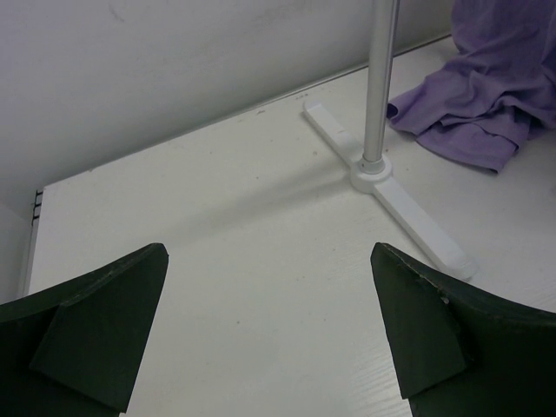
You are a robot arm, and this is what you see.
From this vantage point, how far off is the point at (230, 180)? 52.6 cm
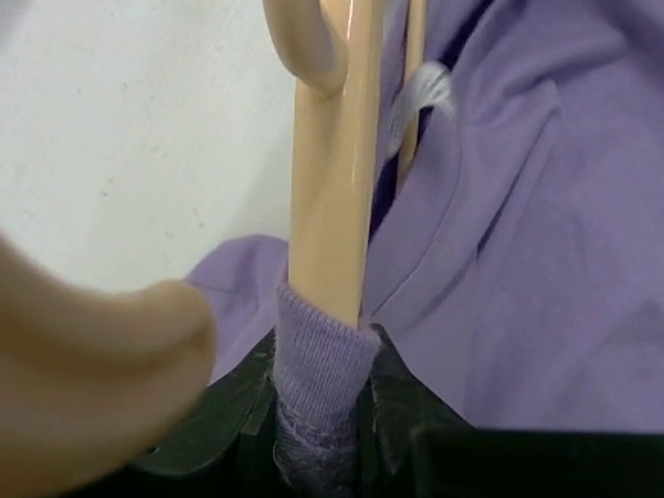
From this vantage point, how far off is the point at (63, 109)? 33.5 cm
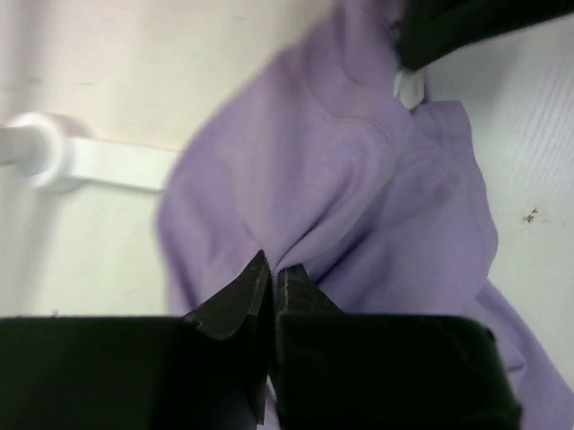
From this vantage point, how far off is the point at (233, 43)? 23.9 cm
